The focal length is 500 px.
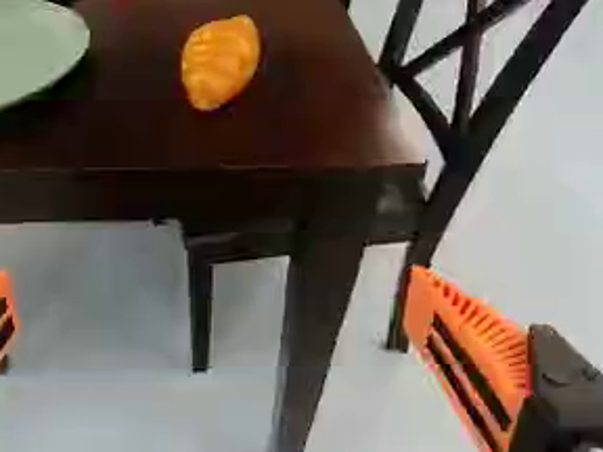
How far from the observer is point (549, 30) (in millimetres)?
612

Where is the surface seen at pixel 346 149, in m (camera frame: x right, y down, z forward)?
(0.032, -0.058, 0.385)

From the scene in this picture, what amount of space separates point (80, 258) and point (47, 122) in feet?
2.771

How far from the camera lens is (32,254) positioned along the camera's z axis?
1116 mm

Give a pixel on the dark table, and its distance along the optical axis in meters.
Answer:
(126, 126), 0.375 meters

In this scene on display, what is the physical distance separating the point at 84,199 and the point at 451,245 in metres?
1.104

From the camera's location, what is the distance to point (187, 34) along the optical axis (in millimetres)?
491

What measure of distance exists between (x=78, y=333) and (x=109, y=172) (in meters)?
0.780

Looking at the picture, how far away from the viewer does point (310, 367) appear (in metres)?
0.642

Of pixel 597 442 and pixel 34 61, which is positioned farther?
pixel 34 61

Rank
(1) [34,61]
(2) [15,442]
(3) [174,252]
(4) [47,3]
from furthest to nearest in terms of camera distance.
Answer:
(3) [174,252], (2) [15,442], (4) [47,3], (1) [34,61]

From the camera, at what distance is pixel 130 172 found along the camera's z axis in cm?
34.2

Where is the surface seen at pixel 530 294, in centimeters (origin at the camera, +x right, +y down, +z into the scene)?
(50.6, 15.0, 124.9)

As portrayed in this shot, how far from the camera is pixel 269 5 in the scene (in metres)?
0.560

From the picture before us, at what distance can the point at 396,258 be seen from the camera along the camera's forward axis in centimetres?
126.5

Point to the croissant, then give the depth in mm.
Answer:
(220, 63), 396 mm

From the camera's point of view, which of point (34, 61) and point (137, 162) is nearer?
point (137, 162)

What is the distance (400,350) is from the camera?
42.89 inches

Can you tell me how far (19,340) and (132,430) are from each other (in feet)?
1.025
